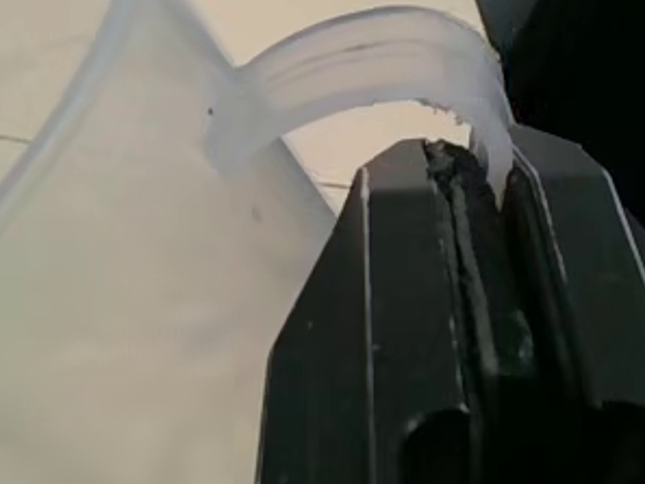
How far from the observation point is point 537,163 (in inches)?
2.83

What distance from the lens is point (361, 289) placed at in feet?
0.208

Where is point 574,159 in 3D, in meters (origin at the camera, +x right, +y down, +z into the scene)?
(0.022, -0.007, 0.073)

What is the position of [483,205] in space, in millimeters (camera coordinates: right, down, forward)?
(14, -3, 72)

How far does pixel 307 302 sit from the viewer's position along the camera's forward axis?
0.064 metres

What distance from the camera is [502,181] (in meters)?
0.074

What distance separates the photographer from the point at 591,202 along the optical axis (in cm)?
6.8

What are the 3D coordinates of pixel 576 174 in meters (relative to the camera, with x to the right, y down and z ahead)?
(0.022, -0.006, 0.071)

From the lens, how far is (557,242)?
2.52 inches

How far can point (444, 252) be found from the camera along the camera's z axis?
6.6 centimetres

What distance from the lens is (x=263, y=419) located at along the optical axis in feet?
0.194

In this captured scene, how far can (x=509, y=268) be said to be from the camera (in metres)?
0.067
